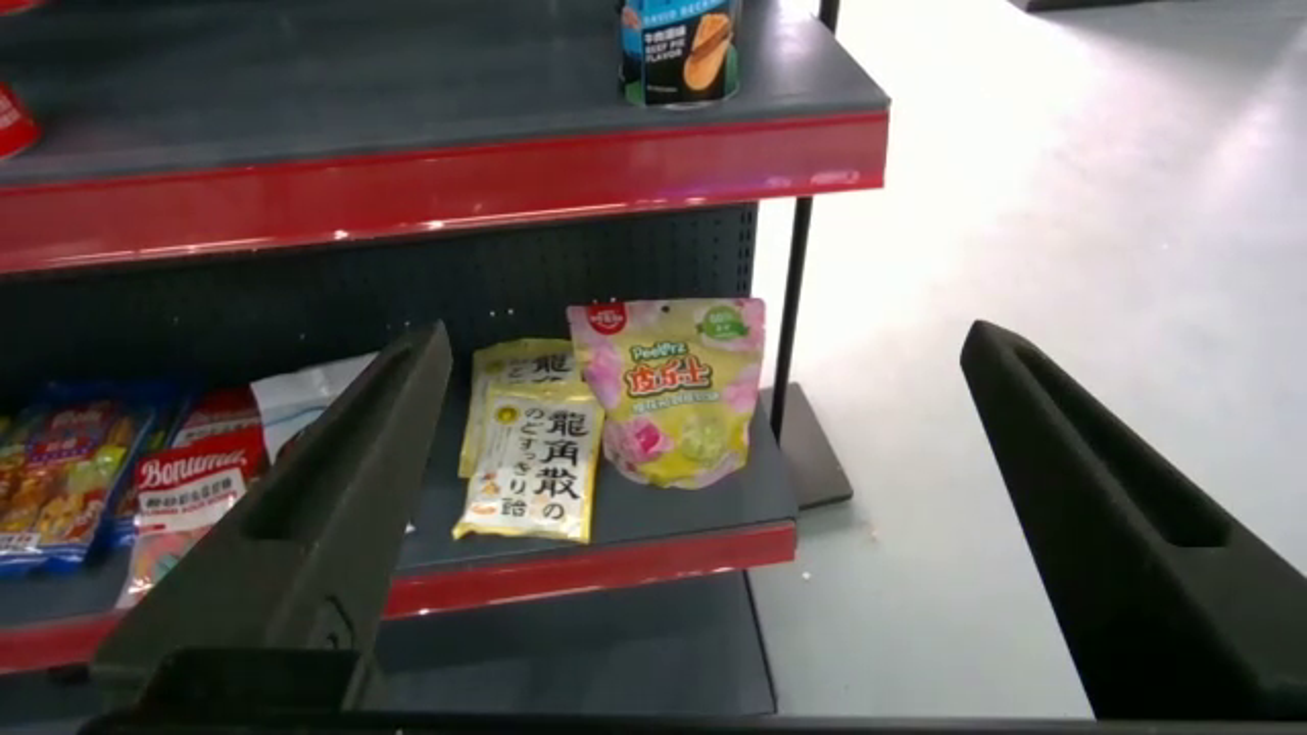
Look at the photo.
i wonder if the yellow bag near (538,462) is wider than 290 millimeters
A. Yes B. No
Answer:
B
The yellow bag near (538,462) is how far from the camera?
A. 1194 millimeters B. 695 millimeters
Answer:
B
